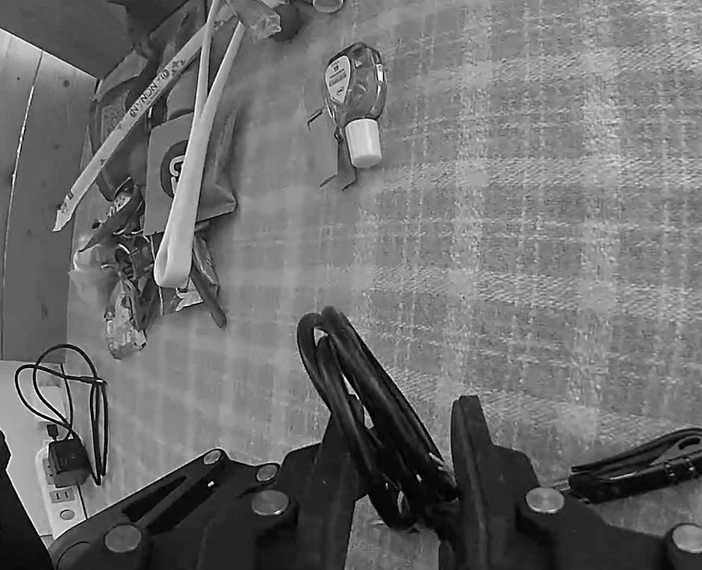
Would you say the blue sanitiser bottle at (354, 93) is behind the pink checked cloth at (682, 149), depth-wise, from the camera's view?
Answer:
Yes.
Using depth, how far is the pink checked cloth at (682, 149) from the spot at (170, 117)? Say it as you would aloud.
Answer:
Twenty-nine centimetres.
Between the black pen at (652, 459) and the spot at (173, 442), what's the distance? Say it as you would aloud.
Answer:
Thirty centimetres.
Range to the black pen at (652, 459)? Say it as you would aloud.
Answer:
Eleven centimetres.
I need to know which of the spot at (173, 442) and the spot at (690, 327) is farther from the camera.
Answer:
The spot at (173, 442).
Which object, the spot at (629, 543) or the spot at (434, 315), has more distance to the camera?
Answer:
The spot at (434, 315).
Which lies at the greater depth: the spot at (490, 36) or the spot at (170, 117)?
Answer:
The spot at (170, 117).
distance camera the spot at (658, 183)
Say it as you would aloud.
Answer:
Twelve centimetres.
